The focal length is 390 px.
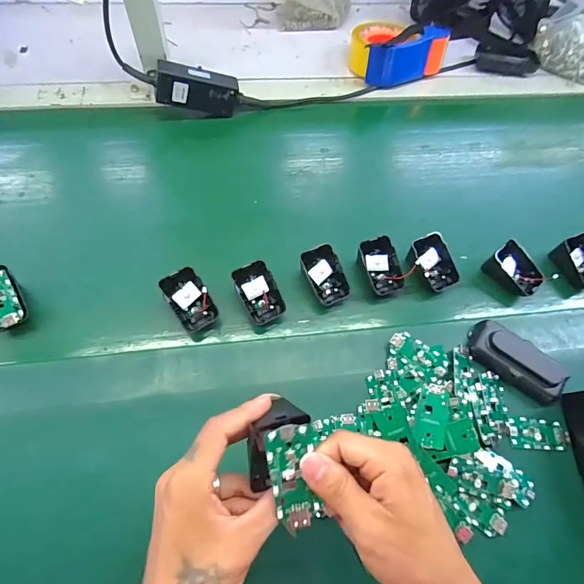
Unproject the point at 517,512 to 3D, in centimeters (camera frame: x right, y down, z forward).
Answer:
(22.2, 21.7, 38.1)

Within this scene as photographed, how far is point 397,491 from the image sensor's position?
0.24 metres

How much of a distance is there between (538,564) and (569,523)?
57mm

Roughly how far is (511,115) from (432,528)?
2.284 ft

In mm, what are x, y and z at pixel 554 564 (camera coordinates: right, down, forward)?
(251, 260, 369)

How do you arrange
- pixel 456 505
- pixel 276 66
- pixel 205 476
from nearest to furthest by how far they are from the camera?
pixel 205 476
pixel 456 505
pixel 276 66

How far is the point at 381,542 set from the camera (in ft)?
0.76

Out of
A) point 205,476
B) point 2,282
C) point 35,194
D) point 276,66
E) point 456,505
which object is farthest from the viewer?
point 276,66

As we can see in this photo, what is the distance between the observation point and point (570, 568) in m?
0.37

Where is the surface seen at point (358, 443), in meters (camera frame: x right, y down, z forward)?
(0.045, 0.102, 0.260)

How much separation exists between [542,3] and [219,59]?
1.934ft

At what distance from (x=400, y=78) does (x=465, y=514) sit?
2.120 ft

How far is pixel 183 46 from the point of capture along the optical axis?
69.0 centimetres

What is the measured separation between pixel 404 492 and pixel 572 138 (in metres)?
0.70

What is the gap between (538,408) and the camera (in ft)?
1.42

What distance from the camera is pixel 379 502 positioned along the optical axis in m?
0.25

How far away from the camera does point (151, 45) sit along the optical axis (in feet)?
1.76

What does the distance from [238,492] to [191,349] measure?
0.589 ft

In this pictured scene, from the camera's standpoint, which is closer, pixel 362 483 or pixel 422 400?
pixel 362 483

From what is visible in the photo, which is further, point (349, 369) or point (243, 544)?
point (349, 369)

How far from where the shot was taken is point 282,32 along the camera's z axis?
2.363 ft

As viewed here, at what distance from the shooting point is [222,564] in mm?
230

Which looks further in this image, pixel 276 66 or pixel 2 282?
pixel 276 66
